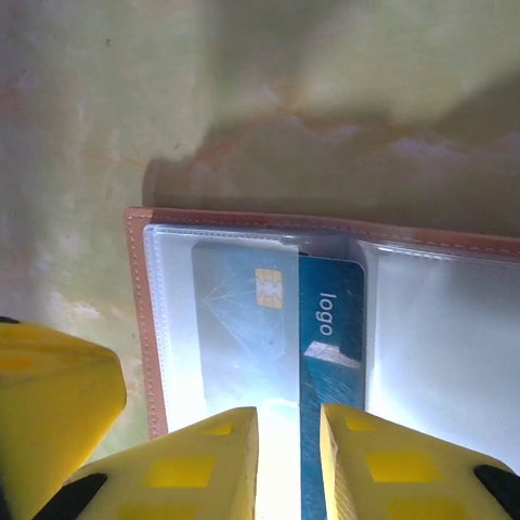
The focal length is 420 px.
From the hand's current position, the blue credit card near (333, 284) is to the right.
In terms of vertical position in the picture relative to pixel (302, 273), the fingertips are further down.
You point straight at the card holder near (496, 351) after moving 44 mm right and 17 mm up.
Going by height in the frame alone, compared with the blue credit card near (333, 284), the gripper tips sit lower.
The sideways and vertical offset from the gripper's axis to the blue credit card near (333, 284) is 11 mm right and 22 mm up.
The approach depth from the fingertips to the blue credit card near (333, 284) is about 24 mm.
